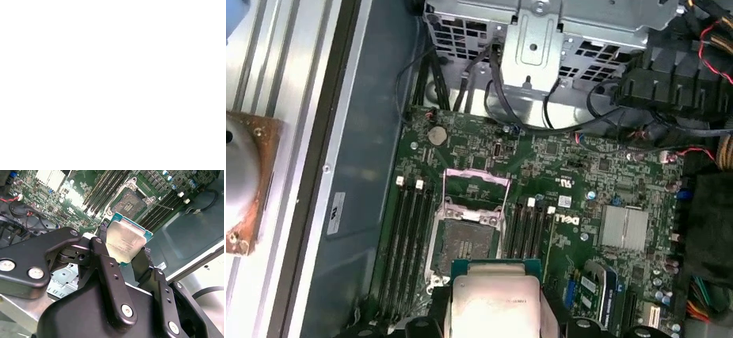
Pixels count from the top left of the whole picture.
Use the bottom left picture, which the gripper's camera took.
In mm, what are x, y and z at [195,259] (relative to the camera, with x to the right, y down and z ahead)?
(119, 8, 194)

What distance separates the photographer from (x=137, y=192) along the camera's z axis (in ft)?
0.926

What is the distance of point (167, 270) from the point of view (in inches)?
9.27

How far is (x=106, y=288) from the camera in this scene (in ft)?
0.230

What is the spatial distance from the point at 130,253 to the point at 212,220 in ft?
0.544

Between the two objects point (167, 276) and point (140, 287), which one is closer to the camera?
point (140, 287)

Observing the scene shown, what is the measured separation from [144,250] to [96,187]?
0.645 feet

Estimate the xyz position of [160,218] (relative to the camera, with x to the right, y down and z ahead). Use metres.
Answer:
(0.111, -0.079, 0.311)

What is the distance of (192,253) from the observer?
0.215 meters

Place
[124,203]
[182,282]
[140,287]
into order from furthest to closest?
1. [182,282]
2. [124,203]
3. [140,287]

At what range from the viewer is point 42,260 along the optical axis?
0.225 feet

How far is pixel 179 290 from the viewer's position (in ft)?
0.347

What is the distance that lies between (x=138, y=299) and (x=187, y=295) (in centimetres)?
4.6

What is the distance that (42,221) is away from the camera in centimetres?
33.8

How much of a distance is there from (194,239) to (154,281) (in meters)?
0.170

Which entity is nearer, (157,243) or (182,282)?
(157,243)

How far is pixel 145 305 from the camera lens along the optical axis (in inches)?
3.17

